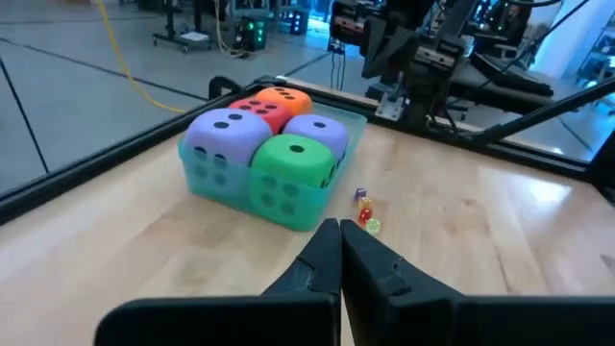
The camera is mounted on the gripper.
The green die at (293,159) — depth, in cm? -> Approx. 33.3 cm.
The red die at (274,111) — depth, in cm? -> Approx. 41.8 cm.
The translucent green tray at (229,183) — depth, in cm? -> Approx. 34.7 cm.
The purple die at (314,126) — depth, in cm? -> Approx. 40.3 cm.
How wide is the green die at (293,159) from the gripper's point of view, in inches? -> Approx. 2.9 in.
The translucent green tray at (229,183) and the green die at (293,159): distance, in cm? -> Approx. 7.8 cm.
